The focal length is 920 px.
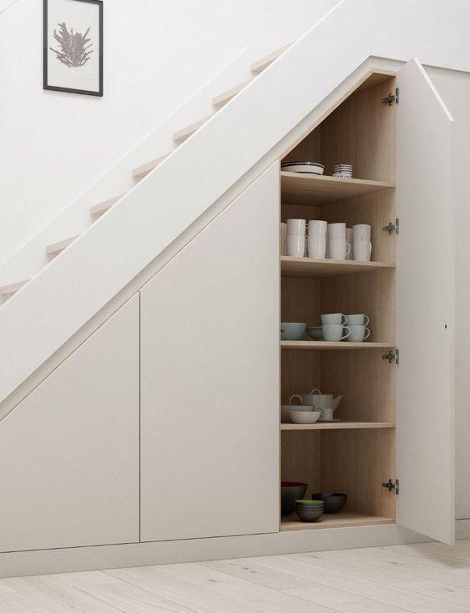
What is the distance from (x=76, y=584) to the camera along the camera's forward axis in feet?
9.21

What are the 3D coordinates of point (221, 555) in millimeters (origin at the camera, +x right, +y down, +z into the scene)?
(-46, 864, 3199)

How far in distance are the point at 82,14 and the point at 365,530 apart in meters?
2.46

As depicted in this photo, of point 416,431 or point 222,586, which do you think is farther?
point 416,431

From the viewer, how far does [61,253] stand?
2998 mm

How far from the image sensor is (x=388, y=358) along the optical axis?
3596 millimetres

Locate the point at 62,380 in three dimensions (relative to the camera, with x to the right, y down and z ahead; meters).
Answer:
(-0.56, 0.24, 2.99)

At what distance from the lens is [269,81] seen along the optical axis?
3352 mm

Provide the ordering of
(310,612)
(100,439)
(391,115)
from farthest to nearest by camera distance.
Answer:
(391,115), (100,439), (310,612)

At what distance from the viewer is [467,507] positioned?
3.66 metres

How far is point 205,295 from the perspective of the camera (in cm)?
323

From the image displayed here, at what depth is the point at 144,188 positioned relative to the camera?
3121 mm

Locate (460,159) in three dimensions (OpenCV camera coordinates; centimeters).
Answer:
(91, -59, 371)

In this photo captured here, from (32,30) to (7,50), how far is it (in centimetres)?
15

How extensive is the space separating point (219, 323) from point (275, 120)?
0.78 meters

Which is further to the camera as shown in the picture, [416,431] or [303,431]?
[303,431]

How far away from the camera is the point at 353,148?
391 centimetres

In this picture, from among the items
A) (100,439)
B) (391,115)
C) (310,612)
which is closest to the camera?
(310,612)

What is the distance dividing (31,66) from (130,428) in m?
1.70

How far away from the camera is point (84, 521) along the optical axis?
9.82 feet

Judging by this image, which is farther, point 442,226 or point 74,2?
point 74,2

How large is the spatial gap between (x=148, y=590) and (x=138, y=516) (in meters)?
0.38

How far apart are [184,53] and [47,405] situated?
1932mm
